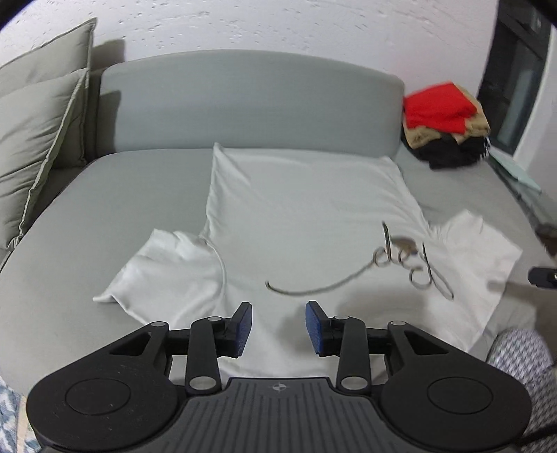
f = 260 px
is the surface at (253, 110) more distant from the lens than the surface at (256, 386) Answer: Yes.
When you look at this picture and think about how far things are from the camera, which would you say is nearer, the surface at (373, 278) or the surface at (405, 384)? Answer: Going with the surface at (405, 384).
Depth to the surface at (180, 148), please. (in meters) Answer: It's roughly 0.583m from the lens.
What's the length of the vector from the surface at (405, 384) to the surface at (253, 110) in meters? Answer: Approximately 0.624m.
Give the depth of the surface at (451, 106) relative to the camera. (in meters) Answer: I'd say 0.450m.
